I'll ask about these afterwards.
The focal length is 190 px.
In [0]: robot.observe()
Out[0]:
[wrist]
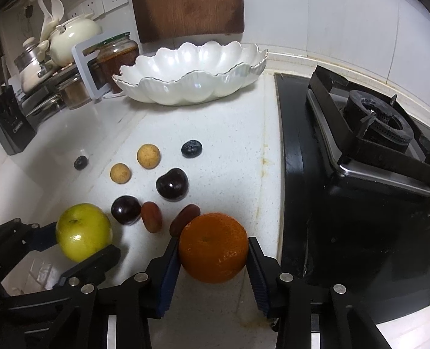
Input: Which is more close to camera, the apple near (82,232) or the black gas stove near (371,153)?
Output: apple
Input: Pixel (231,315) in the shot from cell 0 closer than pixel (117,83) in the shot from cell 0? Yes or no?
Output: yes
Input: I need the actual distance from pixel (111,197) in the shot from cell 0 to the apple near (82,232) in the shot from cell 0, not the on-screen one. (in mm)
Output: 78
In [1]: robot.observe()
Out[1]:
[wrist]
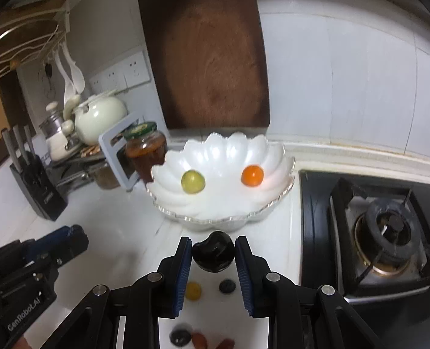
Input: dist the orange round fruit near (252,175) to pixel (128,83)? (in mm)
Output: 427
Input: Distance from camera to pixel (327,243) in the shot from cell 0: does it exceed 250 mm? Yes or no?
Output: no
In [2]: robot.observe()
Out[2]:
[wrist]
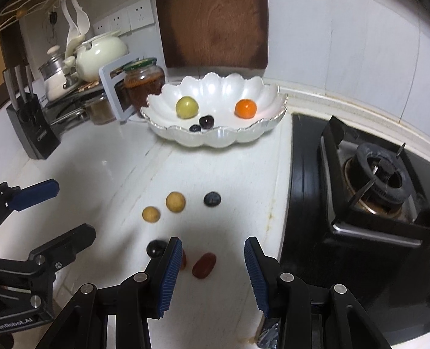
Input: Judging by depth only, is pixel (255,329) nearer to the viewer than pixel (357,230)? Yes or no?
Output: yes
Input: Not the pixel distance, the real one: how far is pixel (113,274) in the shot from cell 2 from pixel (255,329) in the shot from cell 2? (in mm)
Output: 174
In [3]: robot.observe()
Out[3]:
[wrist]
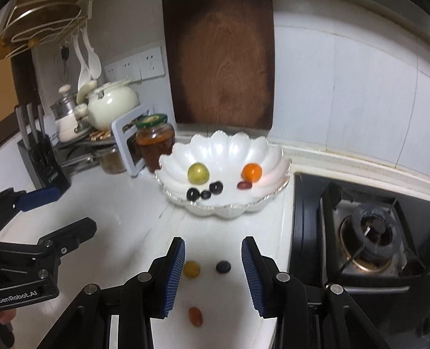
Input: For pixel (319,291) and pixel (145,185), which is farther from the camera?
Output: pixel (145,185)
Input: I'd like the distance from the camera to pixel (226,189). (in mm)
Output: 396
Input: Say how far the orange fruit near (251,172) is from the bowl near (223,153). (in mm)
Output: 123
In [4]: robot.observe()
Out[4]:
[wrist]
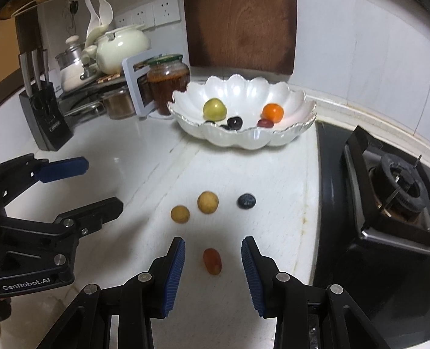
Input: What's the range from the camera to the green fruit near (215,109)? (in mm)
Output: 348
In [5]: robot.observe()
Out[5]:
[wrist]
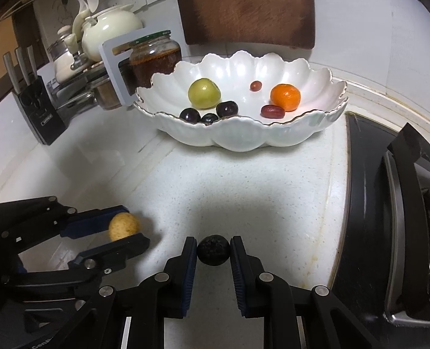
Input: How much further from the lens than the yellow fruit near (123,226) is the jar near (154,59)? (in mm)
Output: 156
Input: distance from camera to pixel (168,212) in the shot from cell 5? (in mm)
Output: 166
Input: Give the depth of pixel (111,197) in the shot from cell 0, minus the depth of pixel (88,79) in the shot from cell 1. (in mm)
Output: -295
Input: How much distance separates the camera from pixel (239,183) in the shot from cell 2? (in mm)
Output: 263
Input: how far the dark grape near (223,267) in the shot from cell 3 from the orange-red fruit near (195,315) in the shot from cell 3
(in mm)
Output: 84
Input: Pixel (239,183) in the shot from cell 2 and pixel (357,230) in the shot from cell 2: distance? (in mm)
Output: 176
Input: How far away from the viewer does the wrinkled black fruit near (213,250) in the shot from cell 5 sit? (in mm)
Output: 109
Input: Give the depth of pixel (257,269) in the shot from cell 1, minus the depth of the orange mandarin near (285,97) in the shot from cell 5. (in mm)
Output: -144
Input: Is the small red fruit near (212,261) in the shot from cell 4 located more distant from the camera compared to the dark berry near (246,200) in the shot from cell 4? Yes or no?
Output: no
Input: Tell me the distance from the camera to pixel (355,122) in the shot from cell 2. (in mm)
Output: 375
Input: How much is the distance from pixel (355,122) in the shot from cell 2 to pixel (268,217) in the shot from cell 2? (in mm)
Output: 393
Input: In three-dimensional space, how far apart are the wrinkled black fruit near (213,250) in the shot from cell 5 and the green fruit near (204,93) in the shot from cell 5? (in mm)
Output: 213
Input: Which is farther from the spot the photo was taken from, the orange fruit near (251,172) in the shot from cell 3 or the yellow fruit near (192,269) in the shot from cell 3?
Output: orange fruit
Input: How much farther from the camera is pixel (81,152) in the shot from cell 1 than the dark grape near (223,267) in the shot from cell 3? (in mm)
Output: 186
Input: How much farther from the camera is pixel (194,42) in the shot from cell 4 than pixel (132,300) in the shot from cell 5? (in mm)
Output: 331
